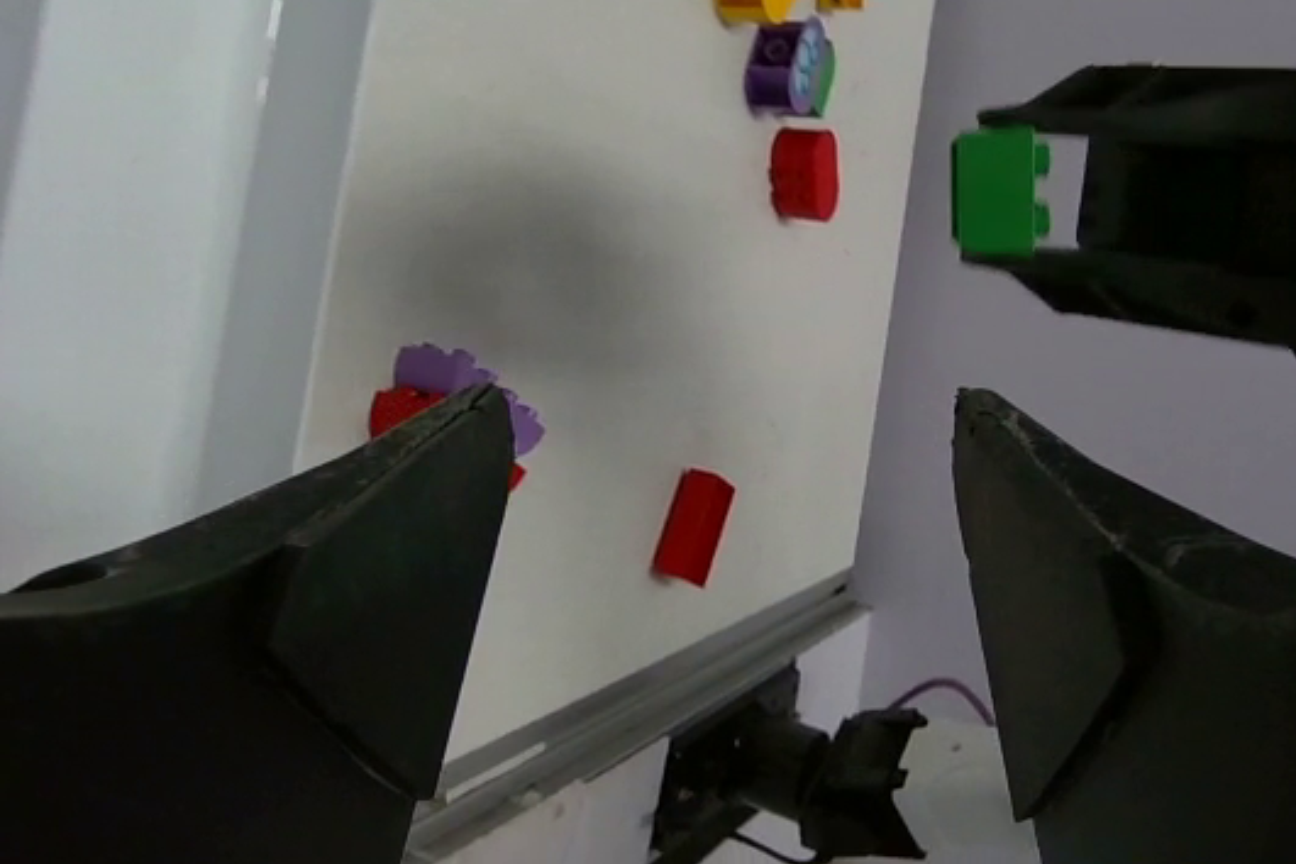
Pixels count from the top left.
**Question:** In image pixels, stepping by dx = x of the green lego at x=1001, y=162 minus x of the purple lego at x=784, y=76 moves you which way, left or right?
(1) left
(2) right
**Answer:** (2) right

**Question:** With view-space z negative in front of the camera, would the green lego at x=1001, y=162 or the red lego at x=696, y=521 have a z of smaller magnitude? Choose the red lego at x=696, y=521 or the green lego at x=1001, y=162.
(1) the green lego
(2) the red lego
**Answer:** (1) the green lego

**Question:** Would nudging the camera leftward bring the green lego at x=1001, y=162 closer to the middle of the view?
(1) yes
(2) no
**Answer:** (2) no

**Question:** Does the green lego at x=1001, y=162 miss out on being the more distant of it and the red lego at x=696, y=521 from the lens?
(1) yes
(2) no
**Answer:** (1) yes

